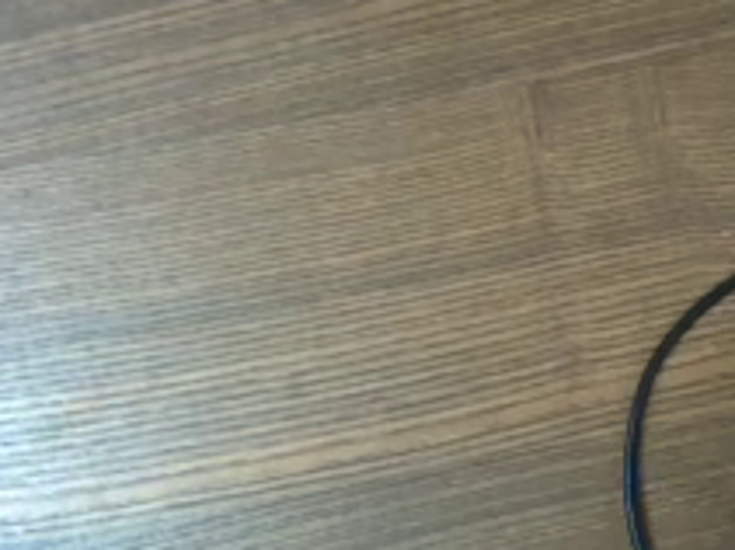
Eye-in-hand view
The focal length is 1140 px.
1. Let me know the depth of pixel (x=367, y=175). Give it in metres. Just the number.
0.324
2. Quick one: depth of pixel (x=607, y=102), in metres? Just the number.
0.320
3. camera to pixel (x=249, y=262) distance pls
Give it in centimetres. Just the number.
32.3
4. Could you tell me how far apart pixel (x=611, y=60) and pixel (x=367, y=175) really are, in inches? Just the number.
3.0
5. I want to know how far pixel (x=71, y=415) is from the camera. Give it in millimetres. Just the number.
322
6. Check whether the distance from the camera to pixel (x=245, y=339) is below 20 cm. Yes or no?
No
